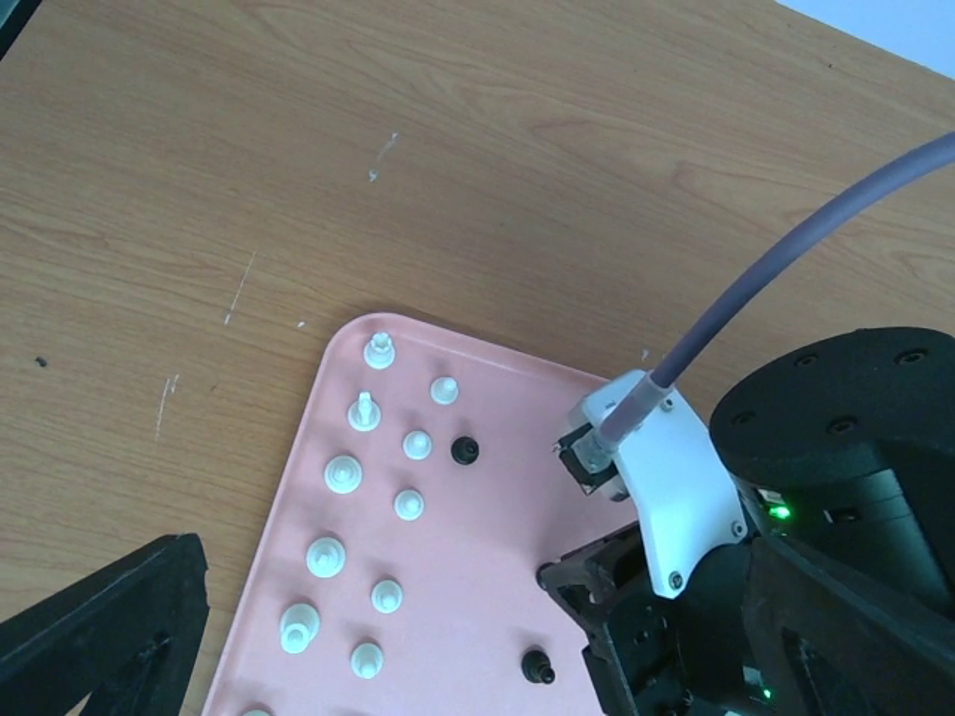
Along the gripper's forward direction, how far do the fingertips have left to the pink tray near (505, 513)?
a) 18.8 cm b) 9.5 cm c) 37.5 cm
a
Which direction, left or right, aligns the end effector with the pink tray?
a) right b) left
a
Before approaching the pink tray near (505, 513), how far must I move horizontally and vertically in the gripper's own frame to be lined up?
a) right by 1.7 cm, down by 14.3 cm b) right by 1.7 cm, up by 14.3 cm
a
